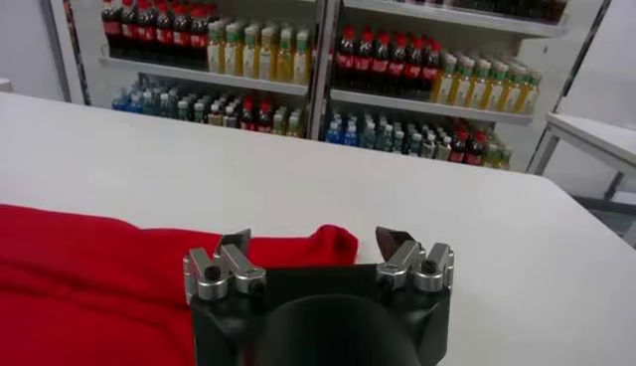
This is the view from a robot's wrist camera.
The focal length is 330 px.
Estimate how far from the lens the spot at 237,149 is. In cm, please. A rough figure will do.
58 centimeters
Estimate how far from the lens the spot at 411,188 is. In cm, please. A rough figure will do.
54 centimeters
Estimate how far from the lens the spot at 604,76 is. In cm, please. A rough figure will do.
189 centimeters
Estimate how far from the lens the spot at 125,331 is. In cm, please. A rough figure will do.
26 centimeters
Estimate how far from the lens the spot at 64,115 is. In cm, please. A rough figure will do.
61 centimeters
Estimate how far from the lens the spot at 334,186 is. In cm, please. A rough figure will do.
51 centimeters
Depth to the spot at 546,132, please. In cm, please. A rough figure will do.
130 centimeters
